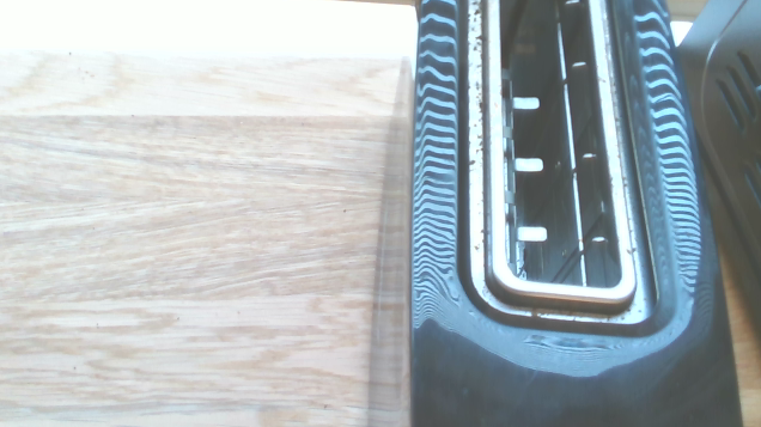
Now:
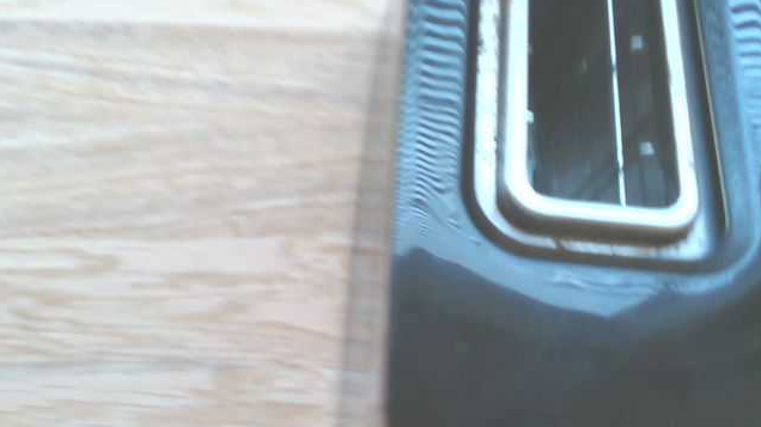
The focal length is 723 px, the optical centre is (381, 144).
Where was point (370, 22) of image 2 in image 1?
[378, 108]
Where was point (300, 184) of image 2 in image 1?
[324, 250]
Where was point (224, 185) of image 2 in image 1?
[260, 252]
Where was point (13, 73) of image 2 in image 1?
[80, 160]
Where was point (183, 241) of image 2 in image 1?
[228, 300]
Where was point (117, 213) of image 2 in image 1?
[172, 278]
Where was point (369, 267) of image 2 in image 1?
[384, 319]
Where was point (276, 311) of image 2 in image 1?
[308, 358]
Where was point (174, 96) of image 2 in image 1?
[215, 176]
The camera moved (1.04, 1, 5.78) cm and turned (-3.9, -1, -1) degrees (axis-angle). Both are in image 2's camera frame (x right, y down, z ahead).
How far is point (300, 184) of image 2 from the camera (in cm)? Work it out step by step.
Same point in image 1: (324, 250)
Lens distortion: small
Without the rotation = (324, 250) rotated by (3.9, 1, 1) degrees = (336, 199)
Disparity in x = 336 - 300 = 36 px
Pixels from centre = 336 - 381 = -45 px
Depth = (focal length × move right - pixels from centre × move ahead) / disparity = (723 × 1.04 - (-45) × 5.78) / 36 = (751.92 - (-260.1)) / 36 = 1012.02 / 36 = 28.1 cm
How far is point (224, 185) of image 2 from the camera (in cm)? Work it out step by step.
Same point in image 1: (260, 252)
Lens distortion: small
Without the rotation = (260, 252) rotated by (3.9, 1, 1) degrees = (272, 200)
Disparity in x = 272 - 224 = 48 px
Pixels from centre = 272 - 381 = -109 px
Depth = (focal length × move right - pixels from centre × move ahead) / disparity = (723 × 1.04 - (-109) × 5.78) / 48 = (751.92 - (-630.02)) / 48 = 1381.94 / 48 = 28.8 cm
